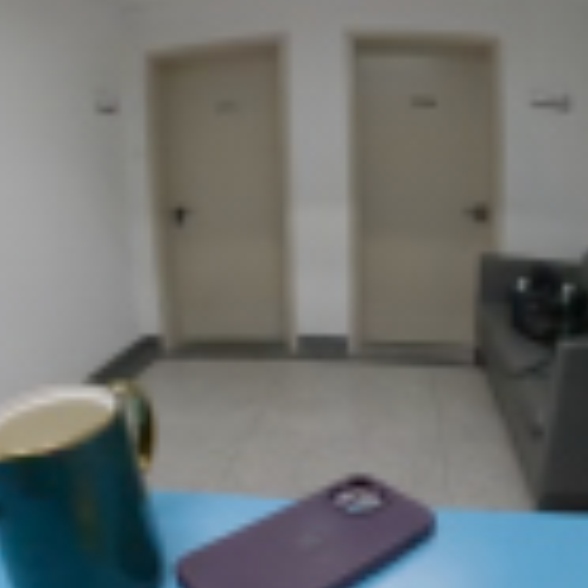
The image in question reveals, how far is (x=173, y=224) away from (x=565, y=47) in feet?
9.292

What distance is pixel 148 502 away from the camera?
0.294 meters

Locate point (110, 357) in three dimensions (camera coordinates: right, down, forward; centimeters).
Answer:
(-109.7, 33.6, 319.0)

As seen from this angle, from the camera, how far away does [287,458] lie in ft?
6.975

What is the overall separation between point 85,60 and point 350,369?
2462 mm

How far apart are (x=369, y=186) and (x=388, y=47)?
0.956m

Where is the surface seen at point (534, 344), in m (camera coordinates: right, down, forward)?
(1.063, 0.179, 2.302)

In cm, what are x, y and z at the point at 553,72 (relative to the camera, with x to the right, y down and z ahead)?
(157.3, -152.6, 303.9)

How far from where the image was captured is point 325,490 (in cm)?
37.2

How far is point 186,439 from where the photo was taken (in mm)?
2323

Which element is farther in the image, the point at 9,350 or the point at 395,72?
the point at 395,72

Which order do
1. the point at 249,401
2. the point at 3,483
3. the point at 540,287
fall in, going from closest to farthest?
the point at 3,483 < the point at 540,287 < the point at 249,401

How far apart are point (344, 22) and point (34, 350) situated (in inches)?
102.89

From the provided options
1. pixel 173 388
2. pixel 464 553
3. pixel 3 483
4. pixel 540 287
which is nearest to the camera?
pixel 3 483

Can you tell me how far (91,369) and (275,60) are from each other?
2229mm

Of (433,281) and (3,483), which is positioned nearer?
(3,483)

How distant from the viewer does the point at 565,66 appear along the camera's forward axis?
301.7 cm

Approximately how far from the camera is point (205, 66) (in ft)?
11.343

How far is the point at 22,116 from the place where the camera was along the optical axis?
2.363 meters

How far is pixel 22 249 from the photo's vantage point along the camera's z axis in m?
2.390

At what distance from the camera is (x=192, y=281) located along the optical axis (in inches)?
145.30

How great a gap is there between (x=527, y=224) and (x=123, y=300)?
2.545 metres
